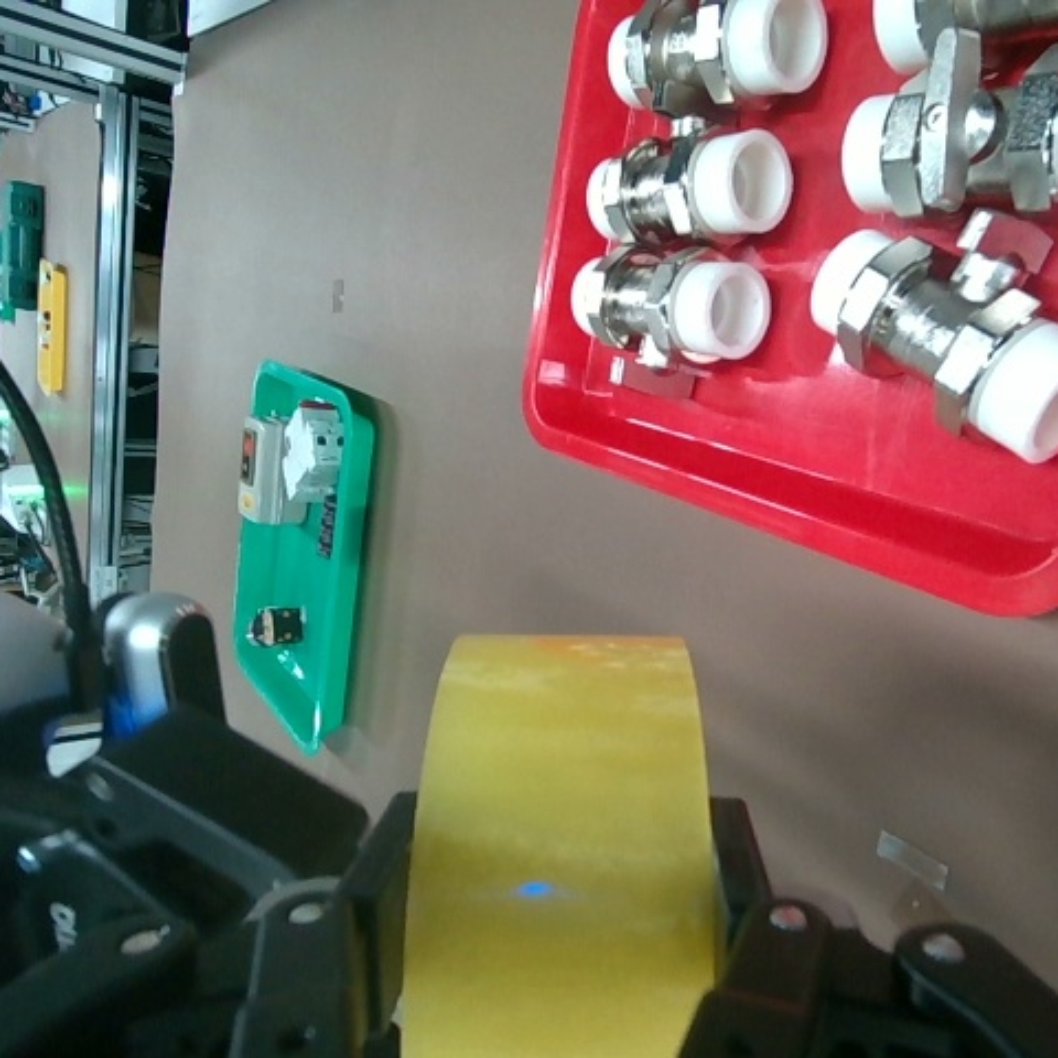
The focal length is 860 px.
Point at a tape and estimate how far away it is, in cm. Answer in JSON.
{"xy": [565, 891], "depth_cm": 12.6}
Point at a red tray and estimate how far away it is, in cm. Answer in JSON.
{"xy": [829, 457], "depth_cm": 36.6}
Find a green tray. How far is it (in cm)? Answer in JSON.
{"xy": [300, 677], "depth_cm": 87.2}
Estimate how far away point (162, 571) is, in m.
1.38
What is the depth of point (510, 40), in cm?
55.9
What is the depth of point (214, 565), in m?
1.13
